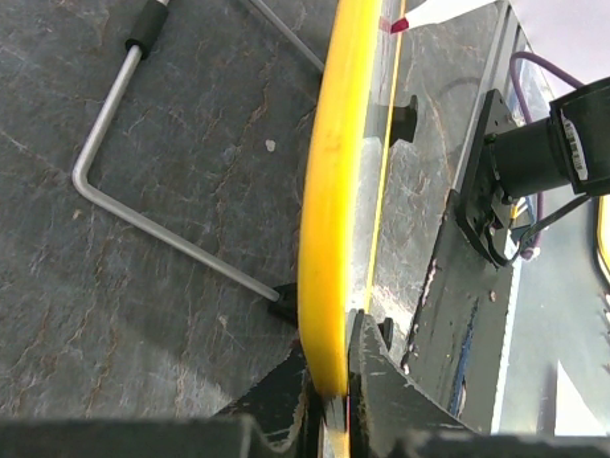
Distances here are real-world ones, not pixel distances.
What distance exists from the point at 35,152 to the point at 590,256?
705 millimetres

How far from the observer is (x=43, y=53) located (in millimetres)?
201

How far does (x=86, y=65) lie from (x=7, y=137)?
4.6cm

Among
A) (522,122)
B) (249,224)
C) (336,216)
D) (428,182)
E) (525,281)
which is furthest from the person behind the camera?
(522,122)

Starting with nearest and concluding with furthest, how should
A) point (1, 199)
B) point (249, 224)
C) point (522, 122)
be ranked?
point (1, 199) < point (249, 224) < point (522, 122)

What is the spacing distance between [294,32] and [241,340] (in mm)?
188

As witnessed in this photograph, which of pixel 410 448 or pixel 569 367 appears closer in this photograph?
pixel 410 448

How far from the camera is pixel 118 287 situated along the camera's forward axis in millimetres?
199

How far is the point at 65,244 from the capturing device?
189 millimetres

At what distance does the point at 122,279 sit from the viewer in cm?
20.1

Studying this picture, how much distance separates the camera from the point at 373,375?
9.7 centimetres

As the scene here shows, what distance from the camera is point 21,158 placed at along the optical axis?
0.186 metres

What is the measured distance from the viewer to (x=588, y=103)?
1.269ft

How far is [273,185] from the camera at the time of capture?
0.273 meters

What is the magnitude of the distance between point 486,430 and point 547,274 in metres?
0.246

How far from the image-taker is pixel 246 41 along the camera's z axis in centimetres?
28.4

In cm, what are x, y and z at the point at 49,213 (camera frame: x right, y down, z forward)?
(-8.9, -0.5, 18.8)

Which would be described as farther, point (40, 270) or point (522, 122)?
point (522, 122)

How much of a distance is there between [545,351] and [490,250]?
14.5cm

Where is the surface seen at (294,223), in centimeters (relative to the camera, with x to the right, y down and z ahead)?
(-0.5, -0.3, 27.7)

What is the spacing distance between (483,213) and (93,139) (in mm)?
330

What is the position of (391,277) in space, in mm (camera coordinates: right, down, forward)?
(56, 31, 331)

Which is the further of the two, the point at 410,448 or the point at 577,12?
the point at 577,12
